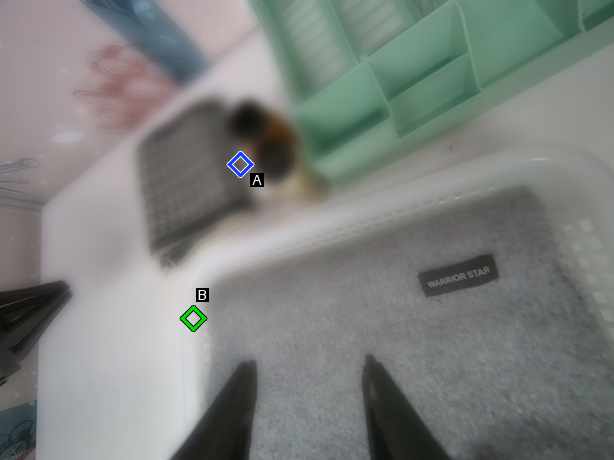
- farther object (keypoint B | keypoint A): keypoint A
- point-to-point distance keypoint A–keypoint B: 0.226 m
